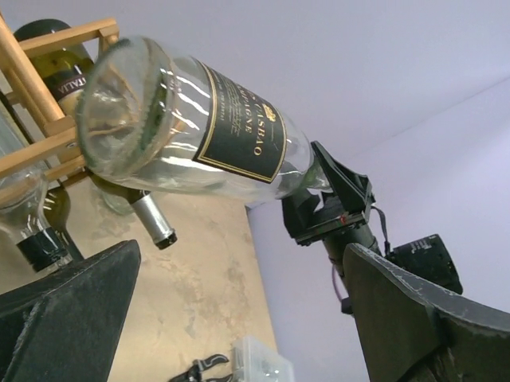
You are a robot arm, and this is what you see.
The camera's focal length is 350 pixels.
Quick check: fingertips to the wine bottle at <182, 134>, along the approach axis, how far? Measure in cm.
6.8 centimeters.

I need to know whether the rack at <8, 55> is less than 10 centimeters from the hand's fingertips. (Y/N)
N.

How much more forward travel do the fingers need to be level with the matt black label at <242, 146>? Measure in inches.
3.4 inches.

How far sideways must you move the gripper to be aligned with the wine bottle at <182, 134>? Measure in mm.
Left: 34 millimeters.

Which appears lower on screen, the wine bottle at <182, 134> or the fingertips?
The fingertips.

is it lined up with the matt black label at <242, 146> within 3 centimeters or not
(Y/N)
Y.

